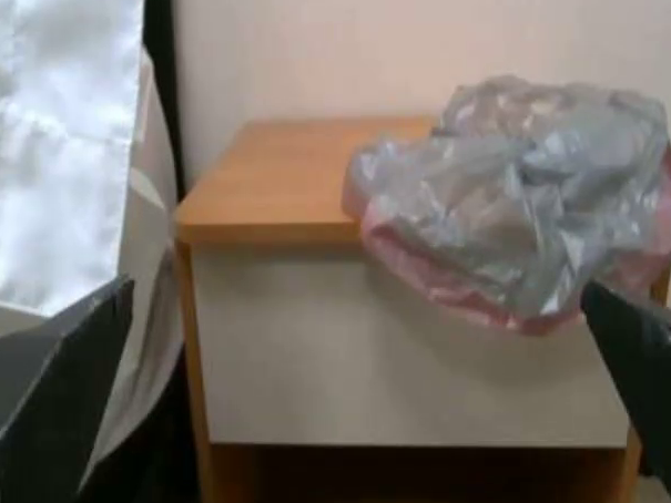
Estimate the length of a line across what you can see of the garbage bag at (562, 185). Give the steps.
Actual span ≈ 23.8 cm
Edge pixels: (379, 261), (669, 142)
Span in the image = √((669 − 379)² + (261 − 142)²) = 313 px
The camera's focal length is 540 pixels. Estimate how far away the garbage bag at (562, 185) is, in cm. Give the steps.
Distance from the camera = focal length × actual span / span in the image = 540 × 23.8 / 313 = 41.1 cm
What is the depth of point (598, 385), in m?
0.44
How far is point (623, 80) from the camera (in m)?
0.68
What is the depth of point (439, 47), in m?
0.69
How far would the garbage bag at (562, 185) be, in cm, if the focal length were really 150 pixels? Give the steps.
Distance from the camera = focal length × actual span / span in the image = 150 × 23.8 / 313 = 11.4 cm
